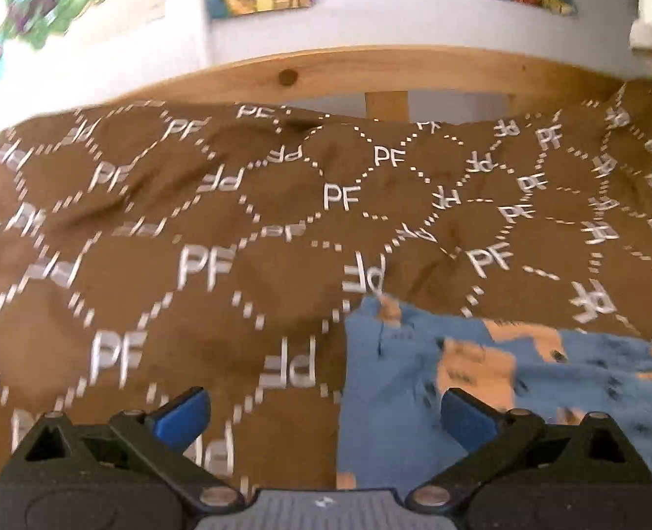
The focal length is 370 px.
(1) Find the distance between the wooden bed rail at x=370, y=75 and the camera. Measure in centimeters. A rough figure will do. Leave out the unit. Answer NOT_FOUND if you can't see it.
Solution: 36
